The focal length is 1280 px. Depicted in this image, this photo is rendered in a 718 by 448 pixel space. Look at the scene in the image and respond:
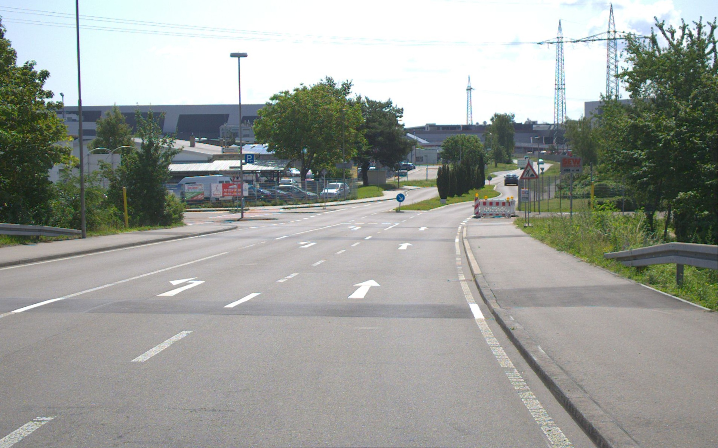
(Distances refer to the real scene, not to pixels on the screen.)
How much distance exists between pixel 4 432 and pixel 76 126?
3426cm

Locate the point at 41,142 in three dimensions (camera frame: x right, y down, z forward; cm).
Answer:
(-1008, -246, 4104)

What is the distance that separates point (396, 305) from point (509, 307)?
5.76 feet

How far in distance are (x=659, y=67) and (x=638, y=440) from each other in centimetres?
3179

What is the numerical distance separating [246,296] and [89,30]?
992 inches

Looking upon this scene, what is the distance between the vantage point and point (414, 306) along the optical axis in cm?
1823

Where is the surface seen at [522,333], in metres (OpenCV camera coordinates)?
(1.78, 1.22, 13.75)

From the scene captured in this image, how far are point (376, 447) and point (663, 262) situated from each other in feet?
44.6

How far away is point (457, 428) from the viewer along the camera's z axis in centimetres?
847

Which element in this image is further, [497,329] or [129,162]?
[129,162]

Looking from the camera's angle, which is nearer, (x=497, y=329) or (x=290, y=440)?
(x=290, y=440)

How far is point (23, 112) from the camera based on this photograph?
39.1m

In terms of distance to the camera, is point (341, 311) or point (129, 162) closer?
point (341, 311)

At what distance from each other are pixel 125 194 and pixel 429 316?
134 feet

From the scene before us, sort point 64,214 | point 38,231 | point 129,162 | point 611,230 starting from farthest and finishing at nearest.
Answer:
point 129,162 → point 64,214 → point 38,231 → point 611,230

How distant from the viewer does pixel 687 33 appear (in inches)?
1490

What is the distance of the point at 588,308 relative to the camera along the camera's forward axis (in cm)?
1655

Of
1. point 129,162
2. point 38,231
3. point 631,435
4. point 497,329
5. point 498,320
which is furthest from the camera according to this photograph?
point 129,162

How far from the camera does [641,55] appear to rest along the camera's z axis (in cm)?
3857

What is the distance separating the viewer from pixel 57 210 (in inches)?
1697

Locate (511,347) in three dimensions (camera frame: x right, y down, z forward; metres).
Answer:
(1.60, 1.31, 13.20)

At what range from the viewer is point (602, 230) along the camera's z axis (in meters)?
32.0

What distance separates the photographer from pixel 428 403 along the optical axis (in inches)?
376
